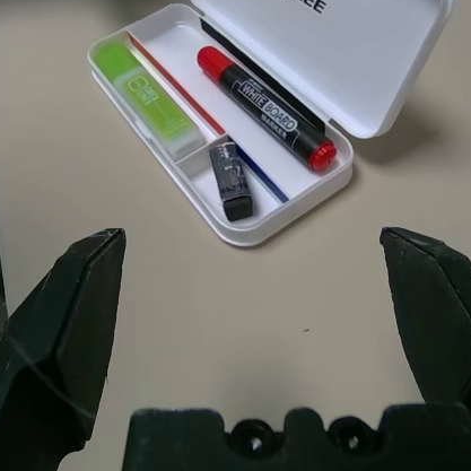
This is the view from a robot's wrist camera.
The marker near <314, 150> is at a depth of 23.9 centimetres.
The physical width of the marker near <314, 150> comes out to 1.8 centimetres.
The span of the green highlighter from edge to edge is 2.4 centimetres.
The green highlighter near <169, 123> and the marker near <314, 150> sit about 8.9 centimetres from each other.
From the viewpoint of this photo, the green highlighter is 27.0 centimetres away.
